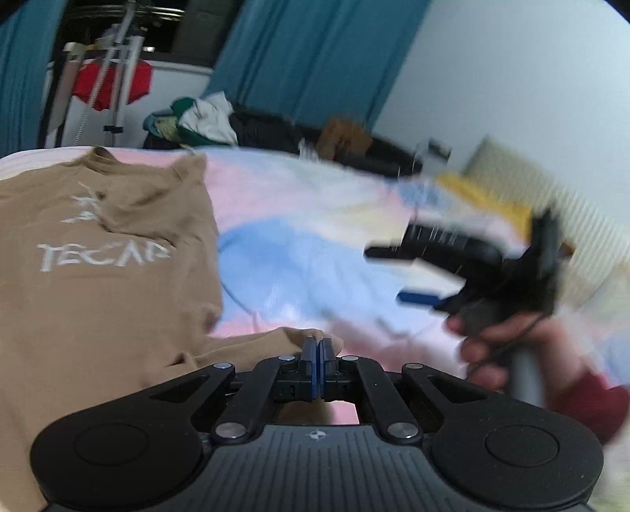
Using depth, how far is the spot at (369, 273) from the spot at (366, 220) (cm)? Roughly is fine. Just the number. 17
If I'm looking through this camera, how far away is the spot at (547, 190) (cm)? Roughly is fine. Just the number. 111
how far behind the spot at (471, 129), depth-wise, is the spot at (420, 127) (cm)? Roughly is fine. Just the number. 33
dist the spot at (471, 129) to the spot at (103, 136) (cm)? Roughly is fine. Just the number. 221
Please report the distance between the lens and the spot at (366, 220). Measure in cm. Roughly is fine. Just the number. 55
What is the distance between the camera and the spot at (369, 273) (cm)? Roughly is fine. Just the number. 42
